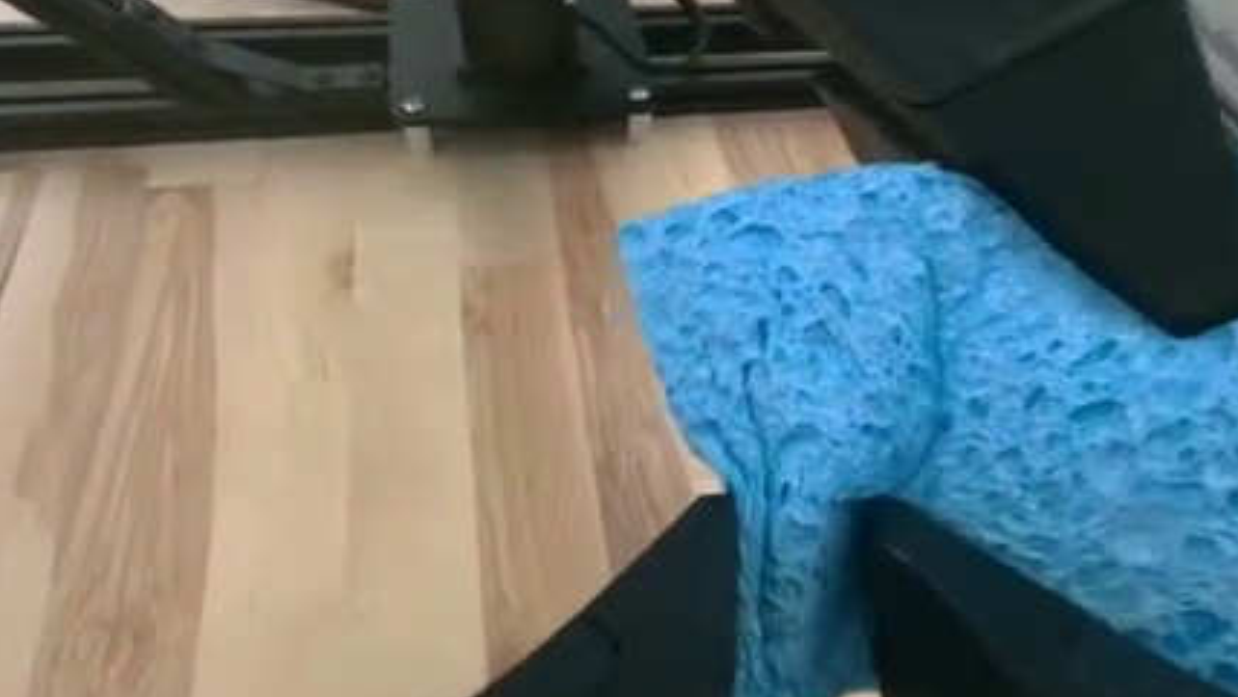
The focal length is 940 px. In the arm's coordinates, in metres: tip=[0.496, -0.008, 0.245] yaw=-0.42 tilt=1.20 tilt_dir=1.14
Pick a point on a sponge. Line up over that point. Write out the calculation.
Sponge: at (1060, 501)
Where the gripper would land: (802, 532)
Gap right in the picture ≈ 0.029 m
Gap up in the picture ≈ 0.001 m
Picture right, in the arm's axes = (cos(yaw), sin(yaw)) = (cos(-0.42), sin(-0.42)) = (0.913, -0.408)
Picture up, in the arm's axes = (-sin(yaw), cos(yaw)) = (0.408, 0.913)
Move = gap right × picture right + gap up × picture up = 0.029 × (0.913, -0.408) + 0.001 × (0.408, 0.913) = (0.027, -0.011) m
Goal = tip + move = (0.496, -0.008) + (0.027, -0.011) = (0.523, -0.019) m
Distance to move = √(0.027² + (-0.011)²) = 0.029 m
Already lined up (within 0.02 m)? 0.029 ≥ 0.02, so no
